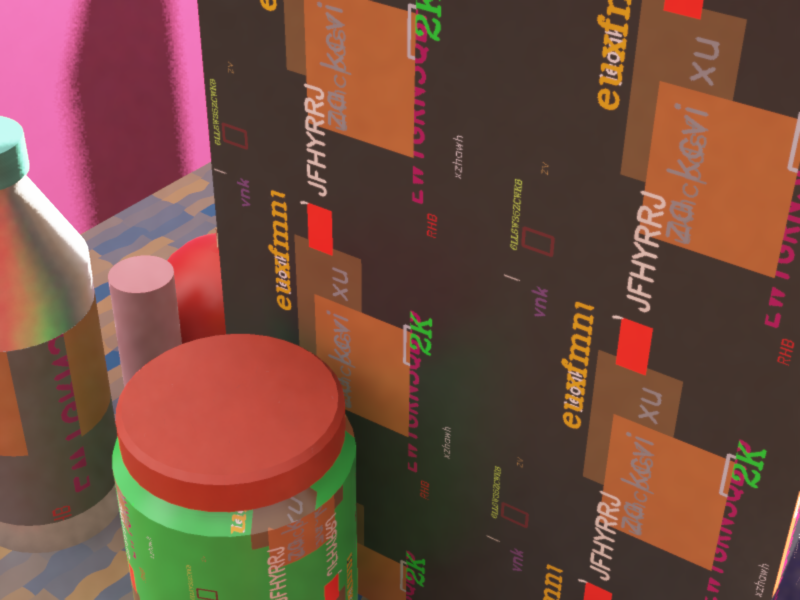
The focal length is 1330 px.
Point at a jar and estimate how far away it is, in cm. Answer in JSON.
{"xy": [237, 474], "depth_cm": 38.0}
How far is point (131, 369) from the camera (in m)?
0.557
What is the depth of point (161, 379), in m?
0.414
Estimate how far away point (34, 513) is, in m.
0.500
